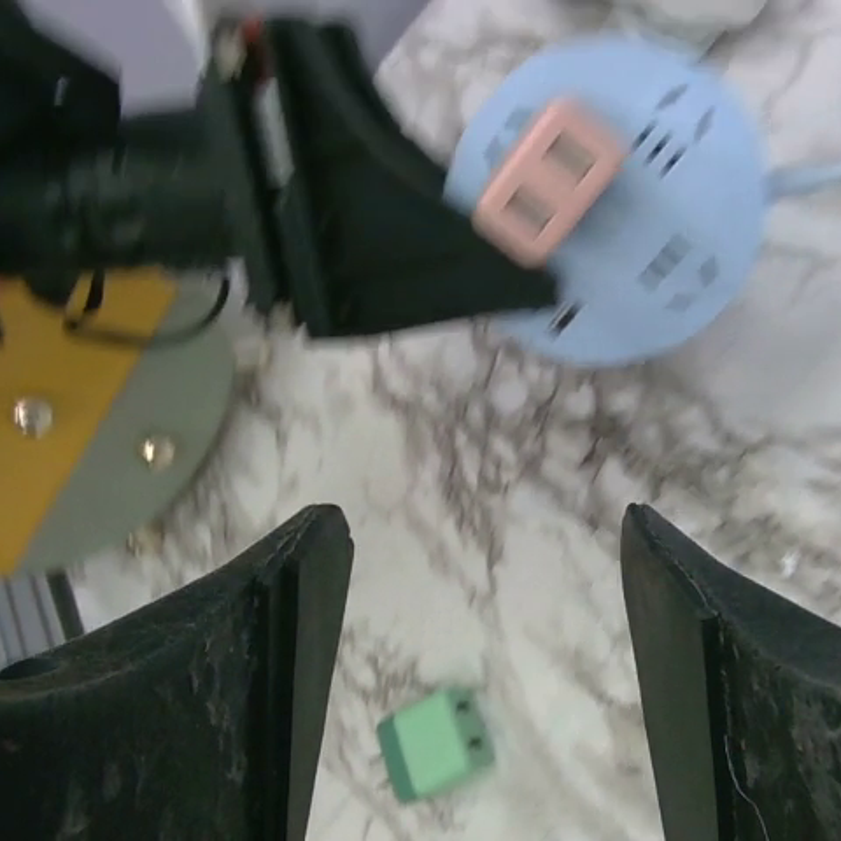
Would the left arm have the shorter reach to the round blue socket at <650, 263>, if arms stood at the photo's left and right edges? No.
Which side edge of the image is the green cube plug at <435, 740> not nearer to than the round blue socket, right or left? Right.
Would nudging the camera rightward bring the pink plug at <552, 176> closer to the middle of the view? Yes.
Would a stick that only spans the distance from the camera to the pink plug at <552, 176> be long enough to touch the green cube plug at <435, 740> from the camera? No.
If the camera may only move in a straight line, which of the green cube plug at <435, 740> or the pink plug at <552, 176> is the longer trip to bump? The green cube plug.
If the pink plug at <552, 176> must end up exactly halfway across the photo, which way does it travel, right or left? Left.
